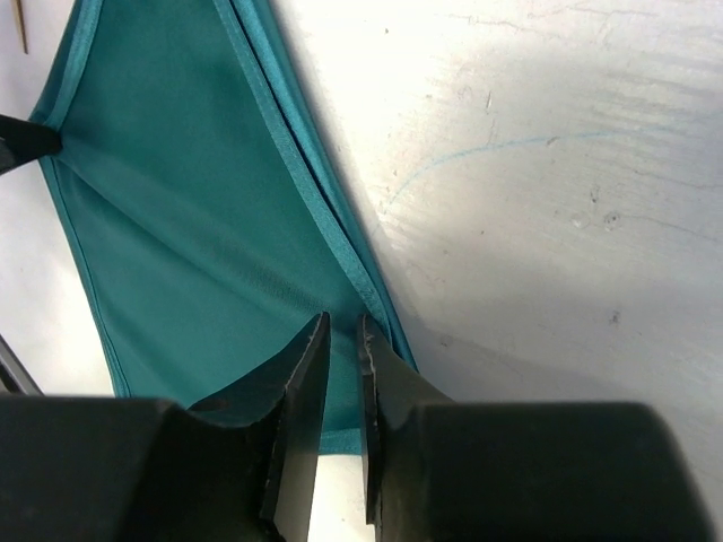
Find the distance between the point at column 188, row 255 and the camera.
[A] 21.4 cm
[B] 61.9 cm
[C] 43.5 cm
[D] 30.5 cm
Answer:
A
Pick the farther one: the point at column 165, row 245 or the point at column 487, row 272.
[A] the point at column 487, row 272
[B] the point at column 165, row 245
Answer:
B
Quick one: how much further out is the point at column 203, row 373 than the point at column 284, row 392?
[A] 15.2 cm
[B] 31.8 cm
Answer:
A
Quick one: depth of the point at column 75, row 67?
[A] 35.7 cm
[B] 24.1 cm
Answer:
B
